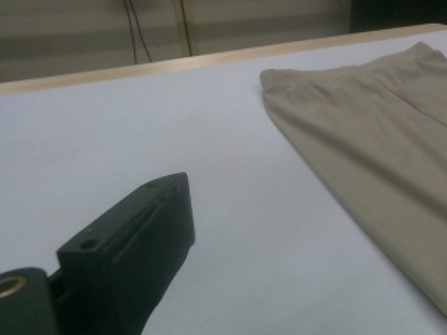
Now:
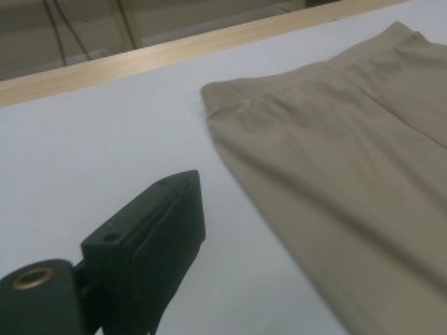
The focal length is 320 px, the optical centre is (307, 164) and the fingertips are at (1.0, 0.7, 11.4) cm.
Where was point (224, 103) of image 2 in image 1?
[277, 83]
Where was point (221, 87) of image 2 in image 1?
[275, 73]
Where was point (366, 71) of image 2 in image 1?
[390, 73]
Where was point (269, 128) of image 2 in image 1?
[309, 103]
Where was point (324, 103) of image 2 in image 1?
[353, 91]
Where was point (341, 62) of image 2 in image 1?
[371, 66]
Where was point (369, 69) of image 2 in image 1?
[393, 73]
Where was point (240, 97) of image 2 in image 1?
[289, 81]
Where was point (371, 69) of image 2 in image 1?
[394, 73]
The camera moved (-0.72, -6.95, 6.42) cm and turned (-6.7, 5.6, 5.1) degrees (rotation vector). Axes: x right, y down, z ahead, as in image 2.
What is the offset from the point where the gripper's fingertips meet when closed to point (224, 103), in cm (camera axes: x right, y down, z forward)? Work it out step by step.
In image 1: (277, 83)
Lens distortion: small
Corrected for the turn = (277, 83) rotated by (6.7, -5.6, -5.1) degrees = (234, 45)
Parallax in y = 45 - 103 = -58 px
Pixels from centre = 45 - 164 = -119 px
Depth = (focal length * move down - pixels from centre * move ahead) / parallax = (320 * (-6.95) - (-119) * 6.42) / (-58) = (-2224 - (-763.98)) / (-58) = -1460.02 / (-58) = 25.2 cm
Right of the camera = (x - centre x) * depth / focal length = (224 - 307) * 25.2 / 320 = -6.5 cm
Down from the camera = (y - centre y) * depth / focal length = (103 - 164) * 25.2 / 320 = -4.8 cm
Offset = (right, down, depth) - fingertips = (-6.5, -4.8, 25.2) - (1.0, 0.7, 11.4) = (-7.5, -5.5, 13.8) cm
Is that point where the fingertips would close? no
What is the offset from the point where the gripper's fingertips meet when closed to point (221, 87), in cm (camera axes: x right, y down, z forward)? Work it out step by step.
In image 1: (275, 73)
Lens distortion: small
Corrected for the turn = (275, 73) rotated by (6.7, -5.6, -5.1) degrees = (231, 34)
Parallax in y = 34 - 87 = -53 px
Pixels from centre = 34 - 164 = -130 px
Depth = (focal length * move down - pixels from centre * move ahead) / parallax = (320 * (-6.95) - (-130) * 6.42) / (-53) = (-2224 - (-834.6)) / (-53) = -1389.4 / (-53) = 26.2 cm
Right of the camera = (x - centre x) * depth / focal length = (221 - 307) * 26.2 / 320 = -7.0 cm
Down from the camera = (y - centre y) * depth / focal length = (87 - 164) * 26.2 / 320 = -6.3 cm
Offset = (right, down, depth) - fingertips = (-7.0, -6.3, 26.2) - (1.0, 0.7, 11.4) = (-8.0, -7.0, 14.8) cm
Is that point where the fingertips would close? no
